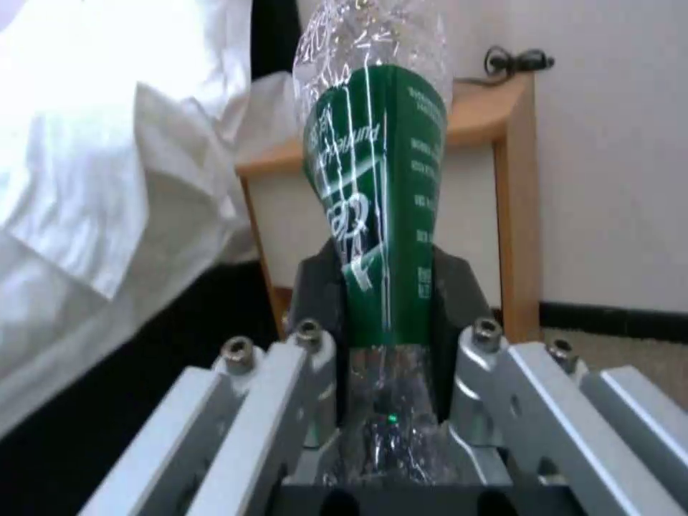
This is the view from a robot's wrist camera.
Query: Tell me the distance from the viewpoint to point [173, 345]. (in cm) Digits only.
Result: 56.5
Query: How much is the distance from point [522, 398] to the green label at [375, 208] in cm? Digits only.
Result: 5.3
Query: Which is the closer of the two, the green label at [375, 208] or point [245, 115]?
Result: green label at [375, 208]
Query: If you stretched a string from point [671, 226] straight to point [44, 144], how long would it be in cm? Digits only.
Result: 91.7
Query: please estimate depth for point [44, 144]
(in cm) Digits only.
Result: 33.6
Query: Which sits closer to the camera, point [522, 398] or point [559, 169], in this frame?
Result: point [522, 398]
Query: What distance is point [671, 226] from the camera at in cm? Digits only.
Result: 62.3
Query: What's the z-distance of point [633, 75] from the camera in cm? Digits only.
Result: 58.0
